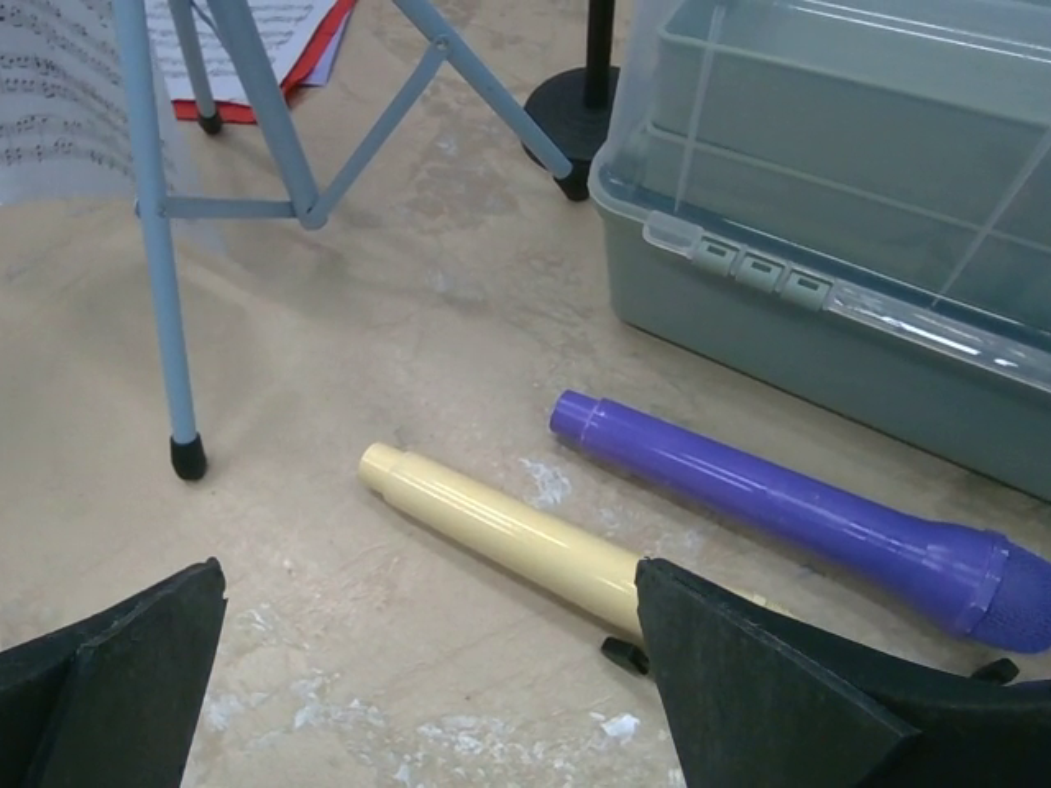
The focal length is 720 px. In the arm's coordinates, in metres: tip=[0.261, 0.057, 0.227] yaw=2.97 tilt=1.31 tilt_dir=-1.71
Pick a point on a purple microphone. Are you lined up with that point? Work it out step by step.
Purple microphone: pixel (981, 583)
Going straight down, the gripper lands at: (499, 732)
Error right in the picture ≈ 0.205 m
Error up in the picture ≈ 0.043 m
Picture right, in the arm's axes = (cos(yaw), sin(yaw)) = (cos(2.97), sin(2.97)) = (-0.985, 0.171)
Picture up, in the arm's axes = (-sin(yaw), cos(yaw)) = (-0.171, -0.985)
Move = error right · picture right + error up · picture up = 0.205 · (-0.985, 0.171) + 0.043 · (-0.171, -0.985) = (-0.209, -0.007) m
New position = tip + move = (0.261, 0.057) + (-0.209, -0.007) = (0.052, 0.050) m
Distance to move = √((-0.209)² + (-0.007)²) = 0.209 m
Lined up (within 0.02 m)? 0.209 ≥ 0.02, so no
